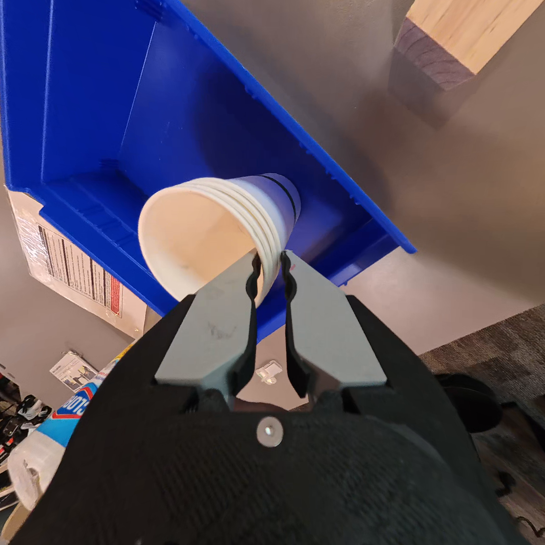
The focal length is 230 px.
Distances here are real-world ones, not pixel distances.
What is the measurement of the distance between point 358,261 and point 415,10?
151 mm

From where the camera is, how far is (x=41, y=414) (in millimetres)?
1145

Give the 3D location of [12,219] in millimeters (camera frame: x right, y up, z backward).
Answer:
(-472, 97, -415)

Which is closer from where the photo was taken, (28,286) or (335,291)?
(335,291)

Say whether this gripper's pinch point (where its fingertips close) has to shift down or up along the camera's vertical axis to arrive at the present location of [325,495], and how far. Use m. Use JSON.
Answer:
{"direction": "down", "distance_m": 0.055}

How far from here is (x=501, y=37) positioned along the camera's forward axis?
0.117m

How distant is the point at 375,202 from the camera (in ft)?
0.714

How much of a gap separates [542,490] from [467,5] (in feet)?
7.606

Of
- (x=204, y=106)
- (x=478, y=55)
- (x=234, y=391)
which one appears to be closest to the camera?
(x=234, y=391)

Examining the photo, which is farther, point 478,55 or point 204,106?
point 204,106

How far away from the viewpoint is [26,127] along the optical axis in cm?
19.0

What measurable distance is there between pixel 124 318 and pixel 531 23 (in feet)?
1.994

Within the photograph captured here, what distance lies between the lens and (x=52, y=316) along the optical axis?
0.559 metres

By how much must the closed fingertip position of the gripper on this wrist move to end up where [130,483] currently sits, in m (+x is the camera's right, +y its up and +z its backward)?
(-0.026, -0.054, 0.110)

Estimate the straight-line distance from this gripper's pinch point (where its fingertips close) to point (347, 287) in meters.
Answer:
0.151

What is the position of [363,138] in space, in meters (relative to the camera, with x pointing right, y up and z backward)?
(0.079, 0.115, -0.197)

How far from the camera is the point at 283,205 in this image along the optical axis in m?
0.168

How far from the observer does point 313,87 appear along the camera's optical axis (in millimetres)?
190

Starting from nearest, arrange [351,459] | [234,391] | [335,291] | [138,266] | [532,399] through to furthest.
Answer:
[351,459], [234,391], [335,291], [138,266], [532,399]

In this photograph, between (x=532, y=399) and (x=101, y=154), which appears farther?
(x=532, y=399)

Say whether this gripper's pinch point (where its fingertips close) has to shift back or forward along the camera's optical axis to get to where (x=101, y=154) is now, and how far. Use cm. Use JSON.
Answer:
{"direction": "forward", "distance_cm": 10.6}

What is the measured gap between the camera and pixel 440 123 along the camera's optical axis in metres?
0.177

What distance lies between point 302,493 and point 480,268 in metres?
0.263

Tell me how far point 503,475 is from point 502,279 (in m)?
2.014

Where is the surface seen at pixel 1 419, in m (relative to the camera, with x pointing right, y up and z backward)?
(-3.907, -2.129, -3.301)

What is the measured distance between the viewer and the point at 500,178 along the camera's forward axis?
181 millimetres

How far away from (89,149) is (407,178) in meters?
0.320
